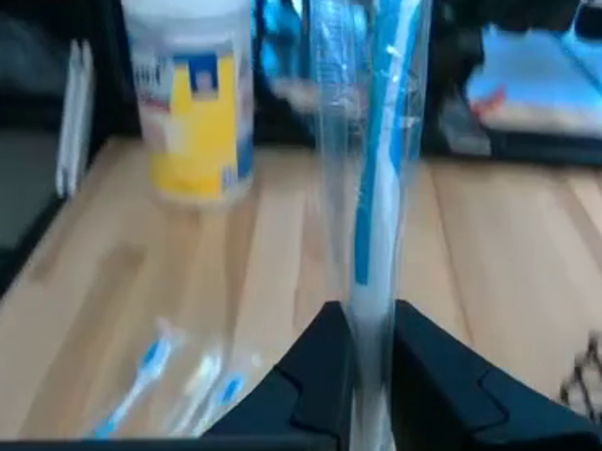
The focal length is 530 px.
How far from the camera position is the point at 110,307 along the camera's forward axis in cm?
42.3

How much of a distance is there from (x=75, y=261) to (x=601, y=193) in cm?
55.0

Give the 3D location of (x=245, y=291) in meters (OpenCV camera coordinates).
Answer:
(-0.046, 0.056, 0.444)

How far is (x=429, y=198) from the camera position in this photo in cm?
56.2

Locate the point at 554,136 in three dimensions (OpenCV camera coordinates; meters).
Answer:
(0.317, -0.111, 0.647)

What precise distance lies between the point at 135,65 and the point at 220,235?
164mm

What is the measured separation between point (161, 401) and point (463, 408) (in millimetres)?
332

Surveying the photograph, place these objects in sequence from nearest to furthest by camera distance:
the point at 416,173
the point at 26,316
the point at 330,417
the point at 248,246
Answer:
the point at 330,417 → the point at 26,316 → the point at 248,246 → the point at 416,173

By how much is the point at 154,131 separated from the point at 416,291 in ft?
0.895

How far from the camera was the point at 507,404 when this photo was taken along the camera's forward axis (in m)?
0.063

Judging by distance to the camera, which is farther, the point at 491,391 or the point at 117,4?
the point at 117,4

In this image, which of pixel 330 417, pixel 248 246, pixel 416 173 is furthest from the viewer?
pixel 416 173

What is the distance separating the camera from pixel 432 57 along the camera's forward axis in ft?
1.837

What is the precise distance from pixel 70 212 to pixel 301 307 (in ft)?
0.814

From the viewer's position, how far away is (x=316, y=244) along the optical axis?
495 mm

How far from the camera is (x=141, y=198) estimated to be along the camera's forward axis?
53.7cm

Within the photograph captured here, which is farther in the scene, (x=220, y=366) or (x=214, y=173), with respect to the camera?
(x=214, y=173)

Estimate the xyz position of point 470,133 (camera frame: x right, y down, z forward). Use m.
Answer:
(0.202, -0.110, 0.623)

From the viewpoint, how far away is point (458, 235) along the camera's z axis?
515 mm

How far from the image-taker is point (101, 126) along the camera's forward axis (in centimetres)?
60.5

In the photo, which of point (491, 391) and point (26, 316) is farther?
point (26, 316)

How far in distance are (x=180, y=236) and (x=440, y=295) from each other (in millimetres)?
241

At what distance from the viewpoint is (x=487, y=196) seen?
56.6 centimetres
